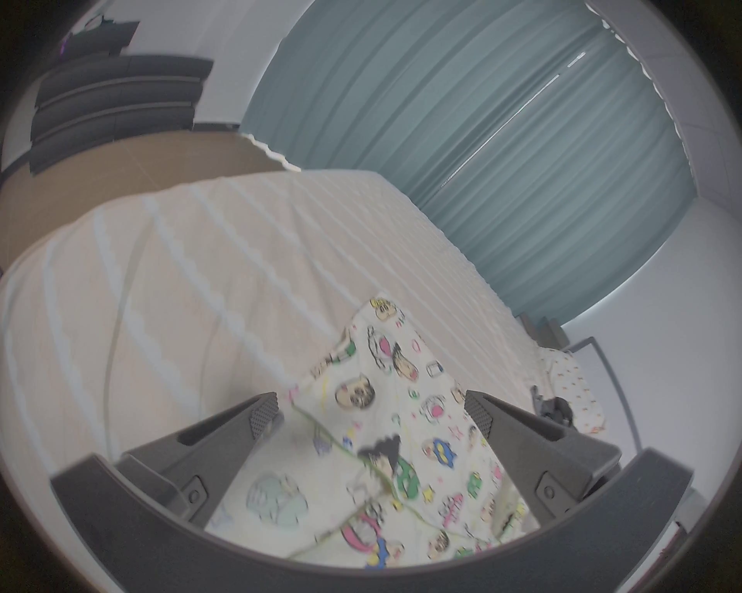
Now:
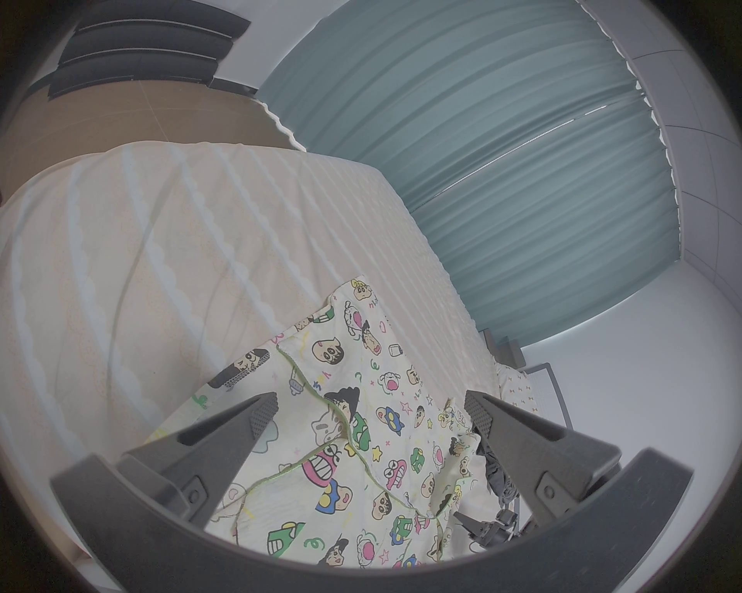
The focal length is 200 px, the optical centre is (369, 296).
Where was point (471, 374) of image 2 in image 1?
[517, 368]
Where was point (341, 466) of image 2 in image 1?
[387, 523]
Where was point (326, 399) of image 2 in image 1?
[360, 455]
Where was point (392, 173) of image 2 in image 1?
[392, 173]
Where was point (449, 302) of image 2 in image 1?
[480, 295]
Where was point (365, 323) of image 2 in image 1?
[395, 346]
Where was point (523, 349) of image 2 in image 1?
[564, 326]
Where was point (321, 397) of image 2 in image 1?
[354, 455]
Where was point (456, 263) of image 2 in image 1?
[478, 251]
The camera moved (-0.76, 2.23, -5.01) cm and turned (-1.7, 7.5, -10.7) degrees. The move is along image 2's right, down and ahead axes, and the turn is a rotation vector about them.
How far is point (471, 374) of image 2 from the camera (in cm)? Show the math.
Same point in image 1: (517, 368)
Lens distortion: too large to triangulate
Estimated depth ~ 75.0 cm
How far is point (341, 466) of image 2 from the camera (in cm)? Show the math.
Same point in image 1: (387, 523)
Lens distortion: too large to triangulate
Estimated depth ~ 18.4 cm
